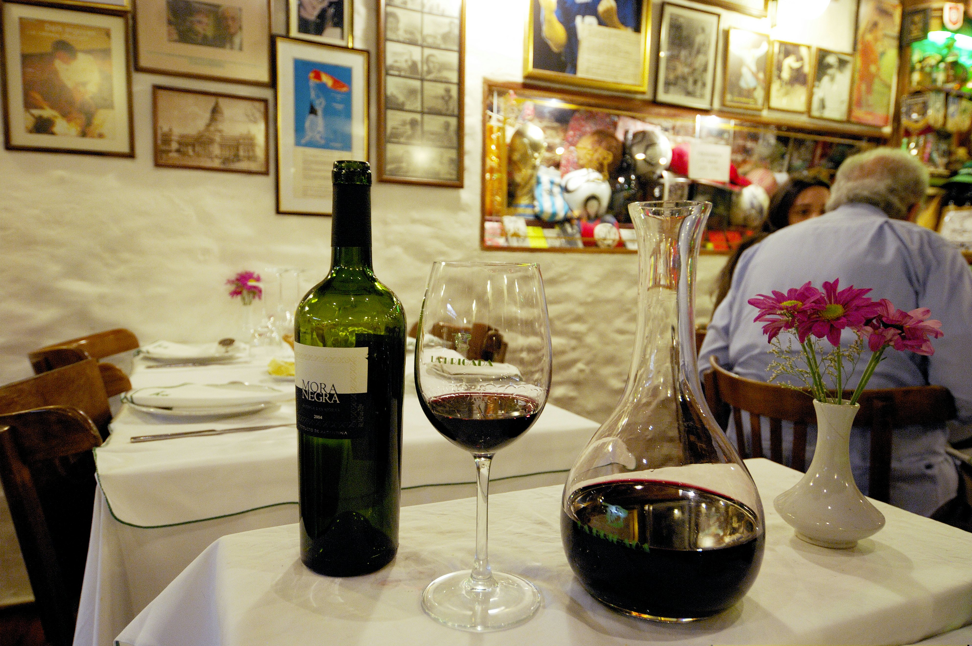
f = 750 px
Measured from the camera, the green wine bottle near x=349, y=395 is 51 cm away.
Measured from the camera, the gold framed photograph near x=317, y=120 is 196 cm away.
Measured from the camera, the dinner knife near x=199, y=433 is 91 cm away.
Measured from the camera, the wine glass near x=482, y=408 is 50 cm away.
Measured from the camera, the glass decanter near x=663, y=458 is 52 cm away.
